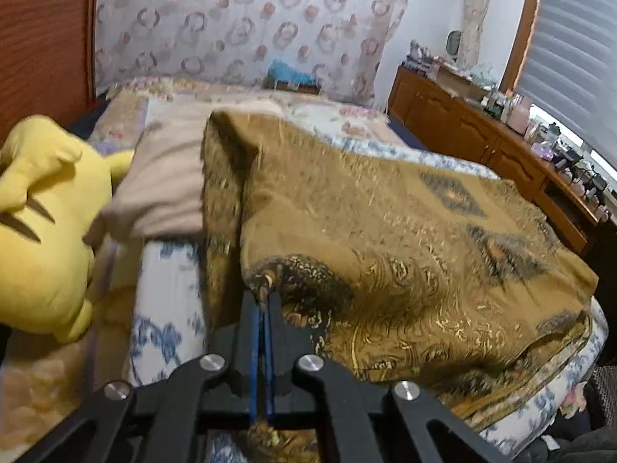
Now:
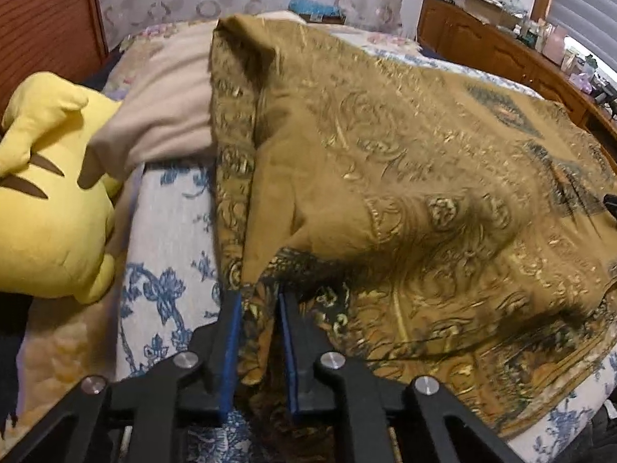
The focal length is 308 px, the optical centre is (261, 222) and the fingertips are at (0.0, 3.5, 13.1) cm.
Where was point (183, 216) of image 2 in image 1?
[180, 283]
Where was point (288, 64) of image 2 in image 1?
[268, 160]
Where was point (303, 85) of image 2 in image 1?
[279, 178]
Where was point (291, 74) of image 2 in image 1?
[270, 169]
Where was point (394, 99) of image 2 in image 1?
[352, 191]
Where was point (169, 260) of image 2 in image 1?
[170, 316]
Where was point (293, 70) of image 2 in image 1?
[272, 165]
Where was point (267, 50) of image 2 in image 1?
[251, 147]
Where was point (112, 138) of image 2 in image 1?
[121, 211]
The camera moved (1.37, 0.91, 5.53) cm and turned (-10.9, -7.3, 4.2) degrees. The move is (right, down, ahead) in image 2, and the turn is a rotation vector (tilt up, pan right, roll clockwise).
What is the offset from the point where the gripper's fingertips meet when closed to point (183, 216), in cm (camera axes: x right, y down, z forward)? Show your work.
Match in image 1: (180, 283)
Lens distortion: small
Without the rotation = (180, 283) rotated by (10.9, 7.3, -4.2) degrees = (224, 227)
Shift in x = 224 - 183 = 41 px
Pixels from centre = 224 - 261 = -37 px
Depth = (focal length * move right - pixels from centre * move ahead) / shift = (308 * 1.37 - (-37) * 5.53) / 41 = (421.96 - (-204.61)) / 41 = 626.57 / 41 = 15.3 cm
Right of the camera = (x - centre x) * depth / focal length = (183 - 261) * 15.3 / 308 = -3.9 cm
Down from the camera = (y - centre y) * depth / focal length = (216 - 222) * 15.3 / 308 = -0.3 cm
Offset = (right, down, depth) - fingertips = (-3.9, -0.3, 15.3) - (0.0, 3.5, 13.1) = (-3.9, -3.8, 2.2) cm
Would the fingertips close on that exact spot? no
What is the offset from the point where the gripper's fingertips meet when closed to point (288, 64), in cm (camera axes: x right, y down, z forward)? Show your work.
Match in image 1: (268, 160)
Lens distortion: too large to triangulate
Depth by eye: about 19.3 cm
Right of the camera: about 1.9 cm
Down from the camera: about -10.9 cm
Offset = (right, down, depth) - fingertips = (1.9, -10.9, 19.3) - (0.0, 3.5, 13.1) = (1.9, -14.4, 6.2) cm
Would the fingertips close on that exact spot? no
